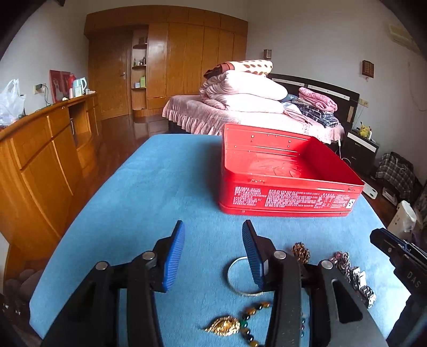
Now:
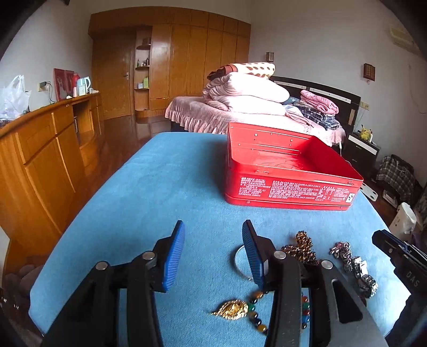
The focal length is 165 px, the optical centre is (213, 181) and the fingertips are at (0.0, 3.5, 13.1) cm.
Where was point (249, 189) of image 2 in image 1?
[244, 198]
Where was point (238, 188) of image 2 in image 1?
[232, 198]
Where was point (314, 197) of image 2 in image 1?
[313, 204]
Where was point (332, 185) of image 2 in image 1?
[332, 192]
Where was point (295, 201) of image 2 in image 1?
[293, 209]
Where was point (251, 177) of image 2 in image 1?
[245, 186]
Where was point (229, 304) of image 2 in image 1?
[221, 321]
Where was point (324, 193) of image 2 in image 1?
[323, 201]
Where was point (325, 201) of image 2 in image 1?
[324, 208]
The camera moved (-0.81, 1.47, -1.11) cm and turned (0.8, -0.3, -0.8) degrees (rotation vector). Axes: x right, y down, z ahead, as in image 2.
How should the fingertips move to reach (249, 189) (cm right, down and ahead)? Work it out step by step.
In image 1: (244, 198)
Lens distortion: small
Corrected for the turn = (244, 198) rotated by (-0.8, 0.3, 0.8) degrees = (245, 201)
Shift in y = 201 - 189 = 12 px
Pixels from centre = 201 - 181 = 20 px
Depth = (focal length * move down - pixels from centre * move ahead) / shift = (165 * 1.47 - 20 * (-1.11)) / 12 = (242.55 - (-22.2)) / 12 = 264.75 / 12 = 22.1 cm
Right of the camera = (x - centre x) * depth / focal length = (249 - 213) * 22.1 / 165 = 4.8 cm
Down from the camera = (y - centre y) * depth / focal length = (189 - 181) * 22.1 / 165 = 1.1 cm
Offset = (right, down, depth) - fingertips = (4.8, 1.1, 22.1) - (0.0, 3.5, 13.1) = (4.8, -2.4, 9.0) cm
Between the fingers? no
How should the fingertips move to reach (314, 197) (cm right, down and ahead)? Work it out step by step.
In image 1: (313, 204)
Lens distortion: too large to triangulate
Depth by eye ≈ 21.7 cm
Right of the camera ≈ 15.5 cm
Down from the camera ≈ 2.4 cm
Offset = (right, down, depth) - fingertips = (15.5, 2.4, 21.7) - (0.0, 3.5, 13.1) = (15.5, -1.1, 8.6) cm
Between the fingers? no
